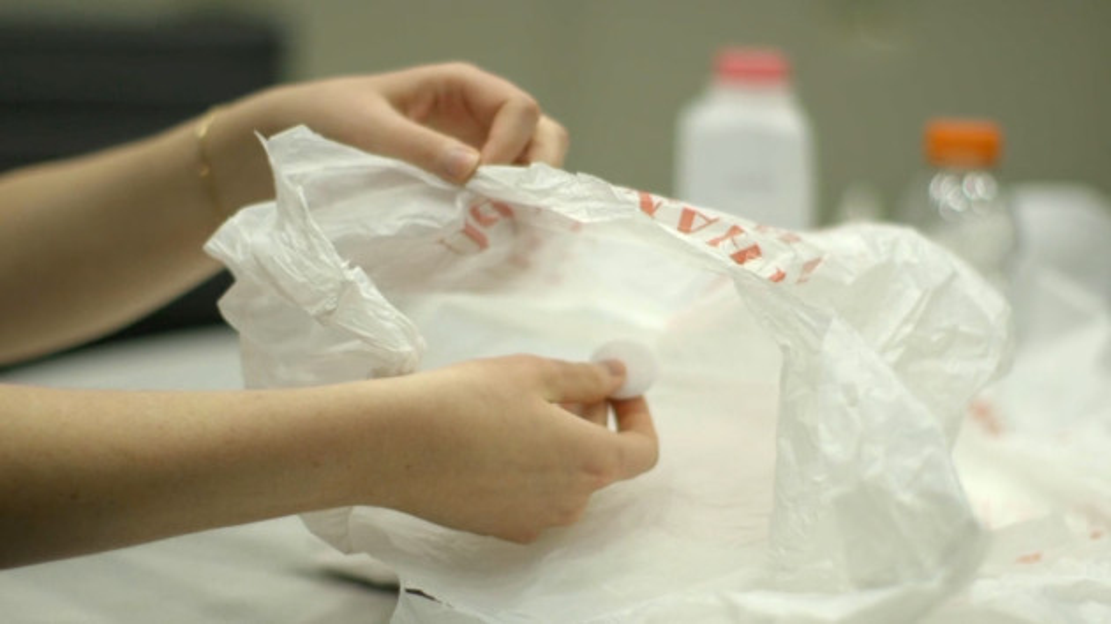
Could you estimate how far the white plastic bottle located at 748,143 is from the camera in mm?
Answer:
1011 mm or so.
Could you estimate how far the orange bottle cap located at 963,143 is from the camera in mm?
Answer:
1050 mm from the camera.
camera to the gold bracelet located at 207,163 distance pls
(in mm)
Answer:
I'd estimate 807 mm.
